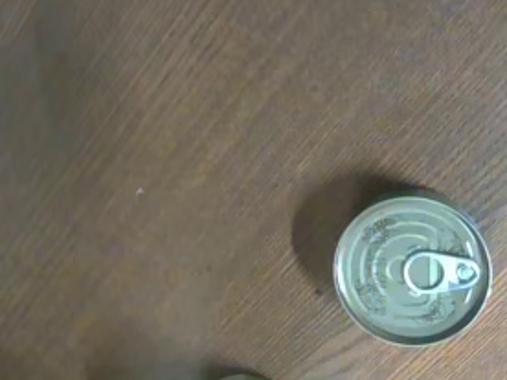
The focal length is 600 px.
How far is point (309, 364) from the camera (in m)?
0.344
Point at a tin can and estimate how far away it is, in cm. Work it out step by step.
Pixel: (412, 265)
Edge pixels: (378, 203), (446, 338)
Apparent span = √((446 - 378)² + (338 - 203)²) = 151 px
Real span ≈ 7.4 cm
Distance = focal length · real span / apparent span = 600 · 7.4 / 151 = 29.4 cm
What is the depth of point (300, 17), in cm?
31.3
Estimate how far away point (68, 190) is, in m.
0.357
